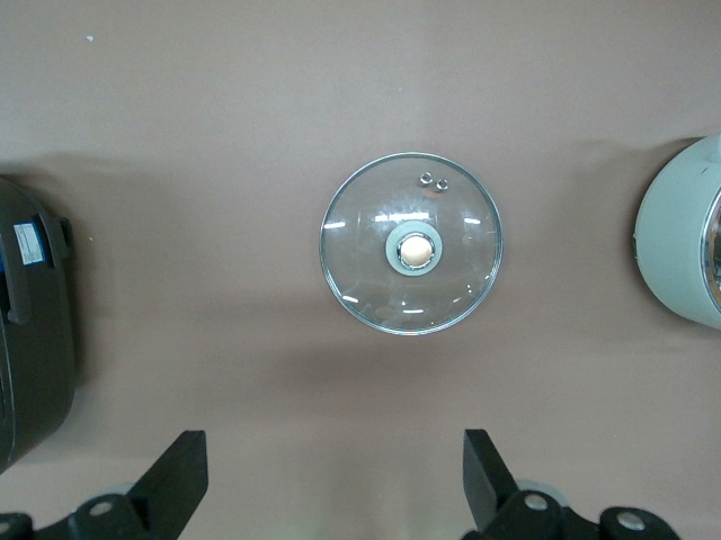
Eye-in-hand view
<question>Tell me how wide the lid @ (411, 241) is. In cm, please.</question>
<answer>23.7 cm.</answer>
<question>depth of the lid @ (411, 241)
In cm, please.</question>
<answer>53.9 cm.</answer>
